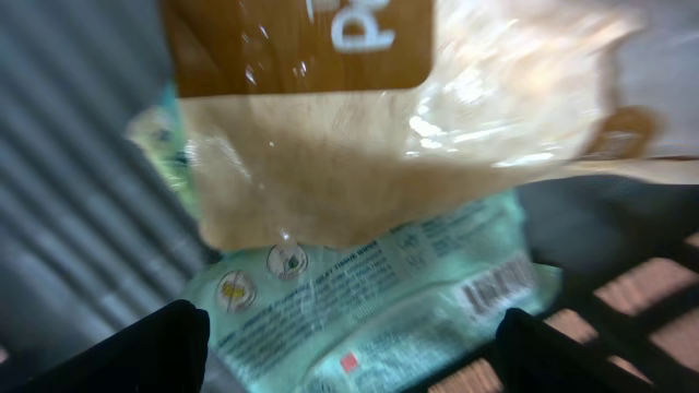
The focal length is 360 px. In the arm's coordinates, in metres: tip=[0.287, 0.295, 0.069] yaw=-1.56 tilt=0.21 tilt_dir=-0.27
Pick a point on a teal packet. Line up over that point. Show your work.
Teal packet: pixel (347, 320)
Where the gripper would land: (344, 287)
Error right in the picture ≈ 0.002 m
Error up in the picture ≈ -0.012 m
Picture right, in the arm's axes = (cos(yaw), sin(yaw)) = (cos(-1.56), sin(-1.56)) = (0.011, -1.000)
Picture up, in the arm's axes = (-sin(yaw), cos(yaw)) = (1.000, 0.011)
Move = error right × picture right + error up × picture up = 0.002 × (0.011, -1.000) + (-0.012) × (1.000, 0.011) = (-0.012, -0.002) m
New position = tip + move = (0.287, 0.295) + (-0.012, -0.002) = (0.275, 0.293) m
Length of the move = √((-0.012)² + (-0.002)²) = 0.012 m
Lined up before the move (within 0.02 m)? 0.012 < 0.02, so yes
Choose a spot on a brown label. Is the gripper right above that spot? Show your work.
Brown label: pixel (629, 129)
Where the gripper would land: (344, 287)
Error right in the picture ≈ 0.072 m
Error up in the picture ≈ 0.051 m
Picture right, in the arm's axes = (cos(yaw), sin(yaw)) = (cos(-1.56), sin(-1.56)) = (0.011, -1.000)
Picture up, in the arm's axes = (-sin(yaw), cos(yaw)) = (1.000, 0.011)
Move = error right × picture right + error up × picture up = 0.072 × (0.011, -1.000) + 0.051 × (1.000, 0.011) = (0.052, -0.071) m
New position = tip + move = (0.287, 0.295) + (0.052, -0.071) = (0.339, 0.224) m
Length of the move = √(0.052² + (-0.071)²) = 0.088 m
Lined up (within 0.02 m)? 0.088 ≥ 0.02, so no
